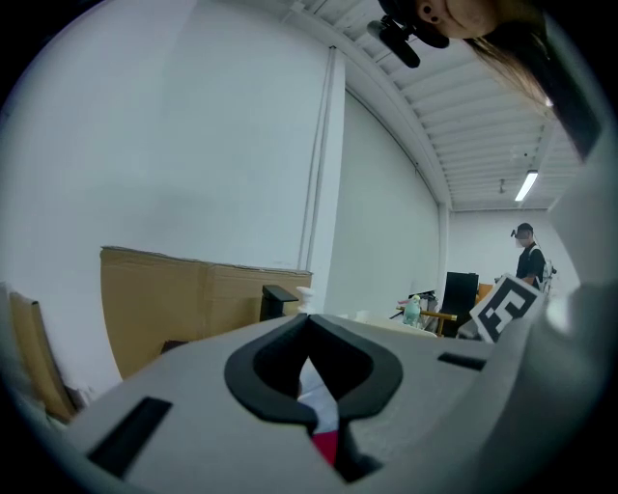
**From where this photo was taken, how far away is the spot at pixel (194, 288)?
(A) 12 inches
(B) 20 inches
(C) 33 inches**
A

**From where this photo was taken, how far away is the spot at pixel (211, 311)?
(A) 7 inches
(B) 13 inches**
B

**From where this photo was taken, how far away is the spot at pixel (371, 165)?
(A) 80 inches
(B) 42 inches**
B

**From where this photo was taken, how far away is the spot at pixel (343, 279)?
(A) 35 inches
(B) 8 inches
(C) 17 inches**
A

